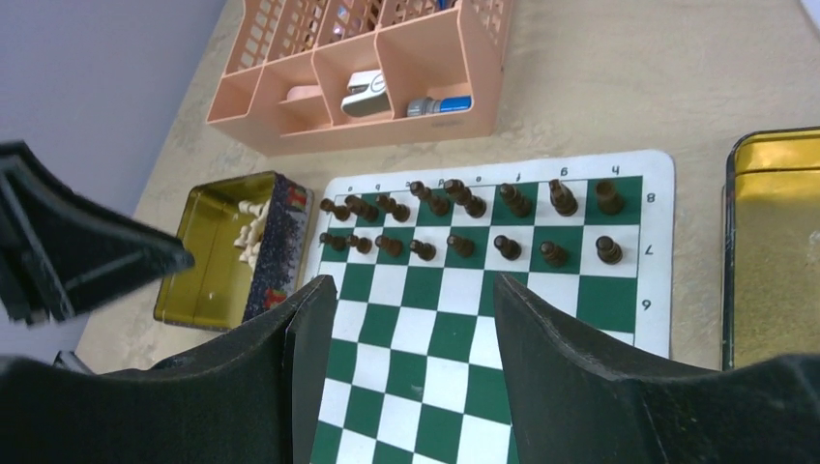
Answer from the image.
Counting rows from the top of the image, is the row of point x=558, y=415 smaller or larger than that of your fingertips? larger
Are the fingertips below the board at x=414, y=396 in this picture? no
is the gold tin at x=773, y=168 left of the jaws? no
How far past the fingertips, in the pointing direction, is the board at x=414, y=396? 2.9cm
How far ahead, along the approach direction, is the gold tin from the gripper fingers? 9.9cm
